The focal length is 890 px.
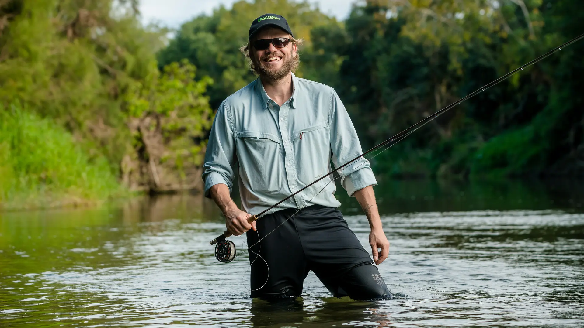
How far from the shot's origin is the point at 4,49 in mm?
22766

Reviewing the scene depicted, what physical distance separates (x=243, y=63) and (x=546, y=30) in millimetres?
32156

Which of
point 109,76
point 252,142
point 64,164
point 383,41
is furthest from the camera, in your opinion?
point 383,41

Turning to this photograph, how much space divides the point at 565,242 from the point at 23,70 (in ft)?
52.6

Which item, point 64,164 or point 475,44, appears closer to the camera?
point 64,164

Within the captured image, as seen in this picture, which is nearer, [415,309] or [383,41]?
[415,309]

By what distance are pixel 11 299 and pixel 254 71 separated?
8.97ft

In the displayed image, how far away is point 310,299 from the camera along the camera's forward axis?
249 inches

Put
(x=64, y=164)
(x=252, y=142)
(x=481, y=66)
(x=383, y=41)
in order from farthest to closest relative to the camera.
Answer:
(x=383, y=41) > (x=481, y=66) > (x=64, y=164) > (x=252, y=142)

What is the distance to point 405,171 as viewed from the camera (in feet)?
173

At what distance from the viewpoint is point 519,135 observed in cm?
4109

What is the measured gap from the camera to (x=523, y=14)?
48156 mm

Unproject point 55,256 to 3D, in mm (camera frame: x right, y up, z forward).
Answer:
(-2661, -1043, 9984)

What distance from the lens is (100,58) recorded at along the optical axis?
27453 millimetres

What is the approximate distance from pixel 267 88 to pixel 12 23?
19.0 metres

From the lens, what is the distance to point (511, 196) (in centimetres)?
2230

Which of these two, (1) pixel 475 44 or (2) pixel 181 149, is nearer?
(2) pixel 181 149

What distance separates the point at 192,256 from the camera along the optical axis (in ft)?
32.9

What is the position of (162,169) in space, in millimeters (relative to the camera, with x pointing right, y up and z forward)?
(-4488, -185, 30734)

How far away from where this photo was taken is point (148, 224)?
49.2ft

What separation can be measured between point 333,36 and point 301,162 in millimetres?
60605

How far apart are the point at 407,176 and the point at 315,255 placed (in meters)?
46.2

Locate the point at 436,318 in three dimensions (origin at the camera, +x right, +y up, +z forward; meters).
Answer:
(0.87, -0.93, 5.33)
